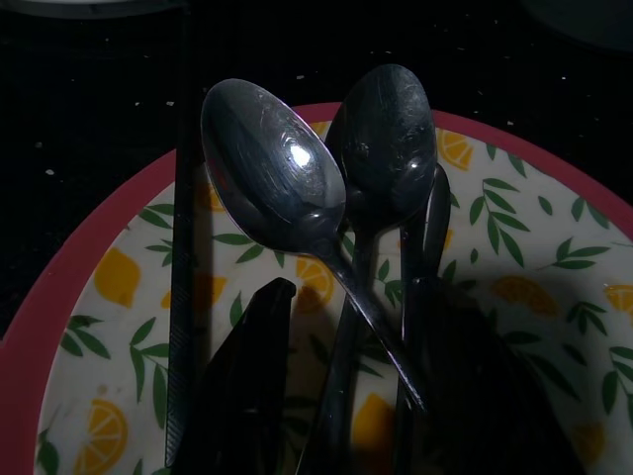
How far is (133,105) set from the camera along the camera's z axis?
0.184 m

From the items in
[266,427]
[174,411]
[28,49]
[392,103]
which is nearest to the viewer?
[266,427]

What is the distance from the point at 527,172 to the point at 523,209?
1.6cm

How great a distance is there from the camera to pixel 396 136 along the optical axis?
12.8 centimetres

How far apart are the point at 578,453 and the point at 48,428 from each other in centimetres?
14.3

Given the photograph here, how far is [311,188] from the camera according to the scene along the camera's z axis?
11.9cm

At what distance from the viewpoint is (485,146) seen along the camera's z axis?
16.0 cm

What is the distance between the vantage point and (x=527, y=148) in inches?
6.23

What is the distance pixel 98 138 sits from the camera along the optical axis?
17.1 cm

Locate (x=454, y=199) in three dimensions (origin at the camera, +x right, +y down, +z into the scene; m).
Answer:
(0.052, -0.014, 0.153)

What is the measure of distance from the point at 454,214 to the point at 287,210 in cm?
6.8

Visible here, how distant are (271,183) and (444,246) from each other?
0.067 metres

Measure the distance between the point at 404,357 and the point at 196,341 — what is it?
2.37 inches

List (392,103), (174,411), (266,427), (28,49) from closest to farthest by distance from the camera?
(266,427)
(174,411)
(392,103)
(28,49)

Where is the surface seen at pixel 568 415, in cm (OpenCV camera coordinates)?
(7.4, 5.3, 11.8)

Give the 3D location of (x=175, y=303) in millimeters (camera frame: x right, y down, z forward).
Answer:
(-42, 20, 119)

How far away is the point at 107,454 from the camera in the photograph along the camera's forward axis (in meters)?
0.100

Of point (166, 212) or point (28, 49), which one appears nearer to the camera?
point (166, 212)

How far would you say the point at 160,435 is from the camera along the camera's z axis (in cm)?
10.4

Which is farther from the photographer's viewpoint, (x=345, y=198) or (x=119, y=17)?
(x=119, y=17)

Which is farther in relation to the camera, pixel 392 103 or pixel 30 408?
pixel 392 103

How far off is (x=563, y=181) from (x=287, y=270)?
0.109m

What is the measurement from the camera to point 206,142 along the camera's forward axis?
0.125m
